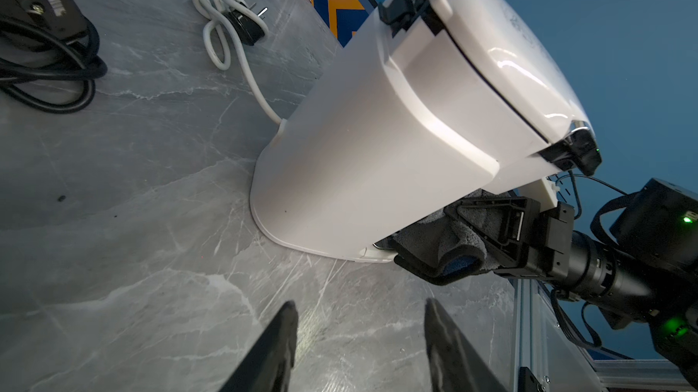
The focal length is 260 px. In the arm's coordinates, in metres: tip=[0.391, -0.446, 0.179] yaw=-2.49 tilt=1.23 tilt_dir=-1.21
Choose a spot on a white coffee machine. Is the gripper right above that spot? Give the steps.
White coffee machine: at (382, 148)
Where the gripper would land: (230, 348)
Error right in the image ≈ 0.015 m
Error up in the image ≈ 0.084 m
Image right, in the arm's axes = (cos(yaw), sin(yaw)) = (cos(-2.49), sin(-2.49)) = (-0.795, -0.606)
Image up, in the arm's axes = (-sin(yaw), cos(yaw)) = (0.606, -0.795)
Move = error right × image right + error up × image up = 0.015 × (-0.795, -0.606) + 0.084 × (0.606, -0.795) = (0.039, -0.076) m
New position = tip + move = (0.391, -0.446) + (0.039, -0.076) = (0.430, -0.522) m
Length of the move = √(0.039² + (-0.076)²) = 0.085 m
Lined up (within 0.02 m)? 0.085 ≥ 0.02, so no
